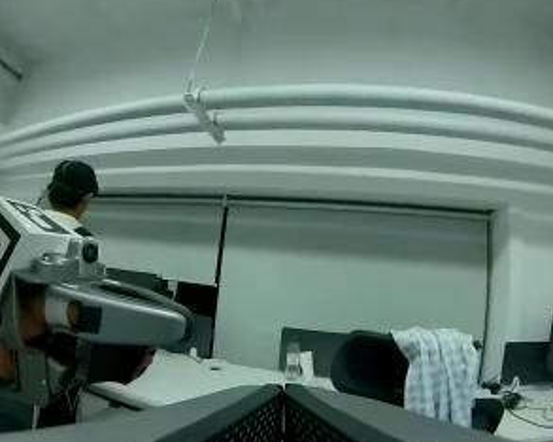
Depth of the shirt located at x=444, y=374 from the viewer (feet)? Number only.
1.3
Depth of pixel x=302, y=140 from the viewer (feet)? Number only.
5.2
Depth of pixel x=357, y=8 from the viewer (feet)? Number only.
5.7
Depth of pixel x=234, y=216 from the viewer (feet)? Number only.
6.2
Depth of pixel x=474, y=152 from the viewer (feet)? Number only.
4.5
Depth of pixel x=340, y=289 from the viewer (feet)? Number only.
5.4
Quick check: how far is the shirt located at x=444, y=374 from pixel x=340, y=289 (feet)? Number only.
4.1
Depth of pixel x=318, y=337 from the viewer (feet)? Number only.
4.4
